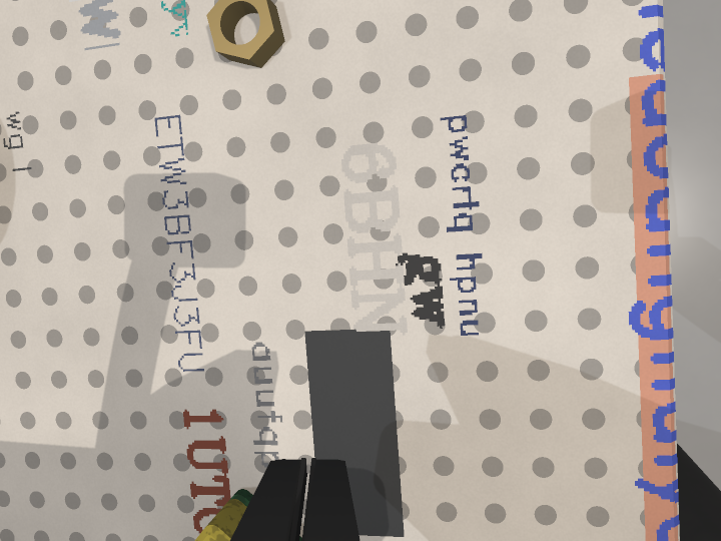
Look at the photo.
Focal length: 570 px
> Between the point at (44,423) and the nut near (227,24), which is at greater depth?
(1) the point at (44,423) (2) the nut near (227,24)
1
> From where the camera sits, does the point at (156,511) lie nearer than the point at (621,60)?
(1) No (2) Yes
1
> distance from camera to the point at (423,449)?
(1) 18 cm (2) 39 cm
1
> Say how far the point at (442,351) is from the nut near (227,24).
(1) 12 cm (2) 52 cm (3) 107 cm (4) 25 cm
1
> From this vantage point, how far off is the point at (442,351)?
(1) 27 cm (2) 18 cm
2
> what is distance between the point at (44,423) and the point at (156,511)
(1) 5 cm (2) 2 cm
1
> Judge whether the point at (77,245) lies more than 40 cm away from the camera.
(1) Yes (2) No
2
